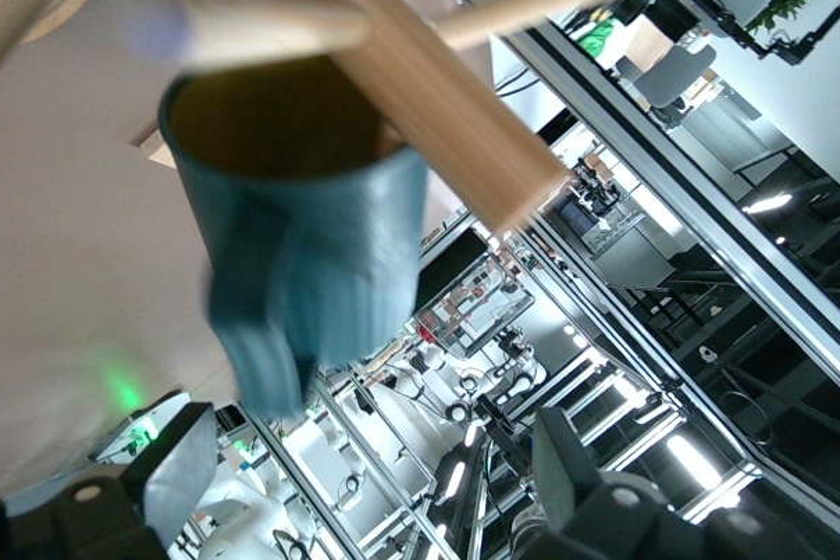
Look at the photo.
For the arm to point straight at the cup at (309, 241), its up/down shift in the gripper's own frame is 2.4 in up.
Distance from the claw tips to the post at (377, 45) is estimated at 4.4 in.
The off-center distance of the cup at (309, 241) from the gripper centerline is 0.7 in to the left.
